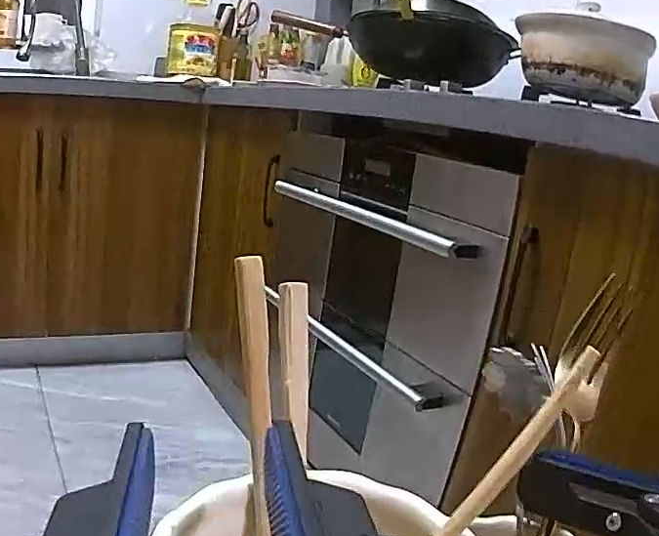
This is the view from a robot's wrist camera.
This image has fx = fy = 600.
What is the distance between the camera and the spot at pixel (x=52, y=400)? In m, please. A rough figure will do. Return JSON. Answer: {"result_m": 1.3}
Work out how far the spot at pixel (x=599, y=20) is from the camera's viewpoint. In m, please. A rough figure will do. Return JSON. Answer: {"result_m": 0.8}
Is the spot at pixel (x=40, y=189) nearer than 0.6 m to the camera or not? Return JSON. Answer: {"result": false}
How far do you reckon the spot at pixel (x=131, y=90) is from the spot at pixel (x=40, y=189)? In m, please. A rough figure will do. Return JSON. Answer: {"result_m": 0.3}
